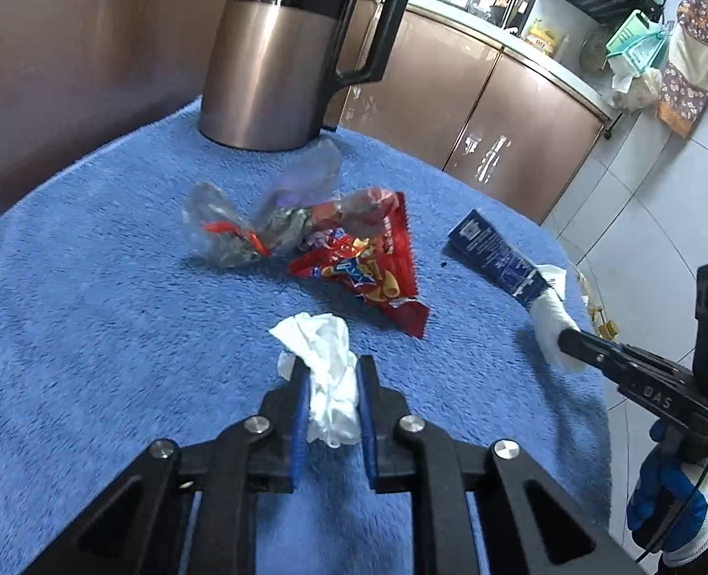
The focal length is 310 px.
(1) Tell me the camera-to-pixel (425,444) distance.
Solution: 7.0 cm
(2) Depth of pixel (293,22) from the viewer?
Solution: 21.5 cm
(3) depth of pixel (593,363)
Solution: 16.9 cm
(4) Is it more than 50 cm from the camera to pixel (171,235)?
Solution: no
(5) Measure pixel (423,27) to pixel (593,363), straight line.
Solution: 110.6 cm
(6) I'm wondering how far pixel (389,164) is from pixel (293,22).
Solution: 21.4 cm
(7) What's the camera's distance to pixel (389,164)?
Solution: 37.8 cm
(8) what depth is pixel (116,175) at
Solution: 21.5 cm
